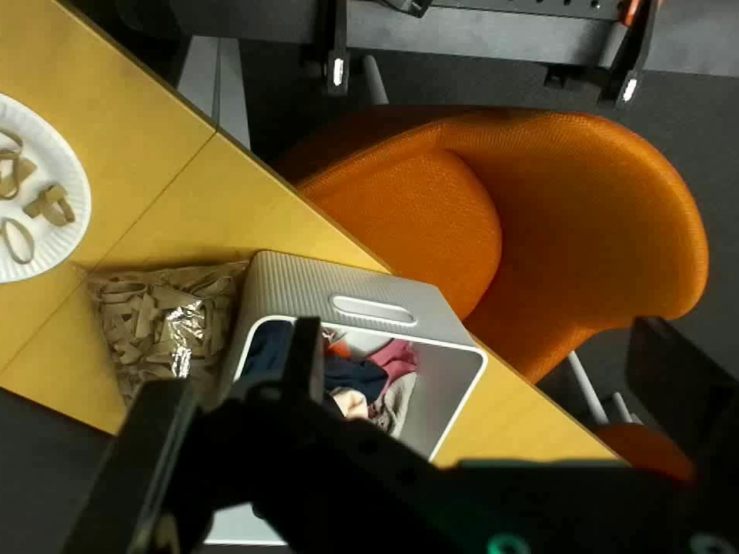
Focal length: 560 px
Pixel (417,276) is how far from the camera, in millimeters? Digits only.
1183
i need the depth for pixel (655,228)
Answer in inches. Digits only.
32
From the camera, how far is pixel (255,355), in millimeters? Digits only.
702
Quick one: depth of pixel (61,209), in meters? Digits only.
0.63
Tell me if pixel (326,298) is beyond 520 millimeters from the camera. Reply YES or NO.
YES
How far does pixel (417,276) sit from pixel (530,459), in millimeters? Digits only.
419
